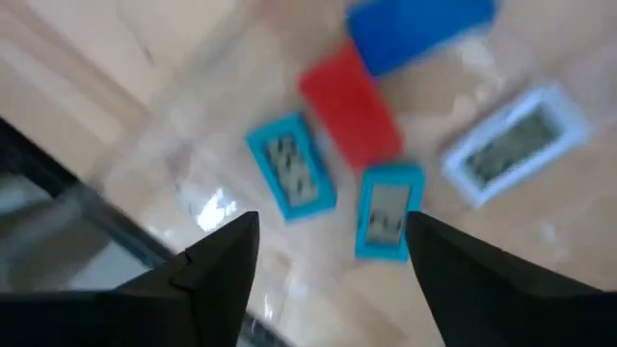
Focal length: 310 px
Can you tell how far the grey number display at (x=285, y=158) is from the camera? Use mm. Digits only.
189
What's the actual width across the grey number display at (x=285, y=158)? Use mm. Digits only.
19
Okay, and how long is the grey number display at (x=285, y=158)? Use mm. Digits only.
44
